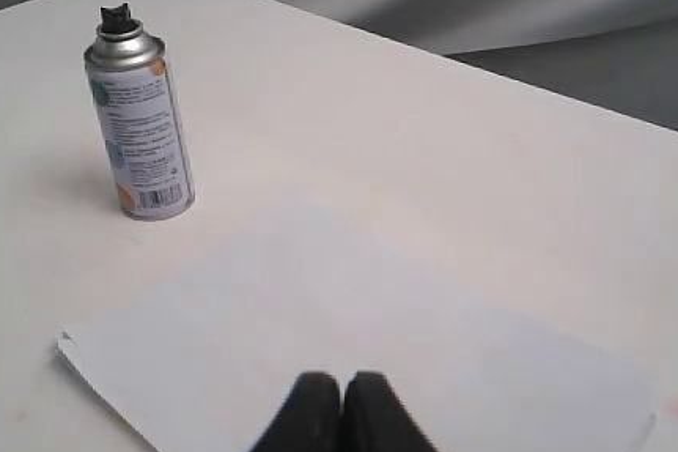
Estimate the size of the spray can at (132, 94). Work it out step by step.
True size ≈ 15.8 cm
Edges: (115, 9), (158, 218)
Size in pixels = √((158 - 115)² + (218 - 9)²) = 213 px
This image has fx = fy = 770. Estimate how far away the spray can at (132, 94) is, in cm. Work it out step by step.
Depth = focal length × true size / size in pixels = 770 × 15.8 / 213 = 57.1 cm
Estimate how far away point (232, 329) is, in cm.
50.6
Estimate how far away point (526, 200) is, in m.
0.61
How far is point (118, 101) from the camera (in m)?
0.54
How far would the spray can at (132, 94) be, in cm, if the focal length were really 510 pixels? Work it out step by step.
Depth = focal length × true size / size in pixels = 510 × 15.8 / 213 = 37.8 cm
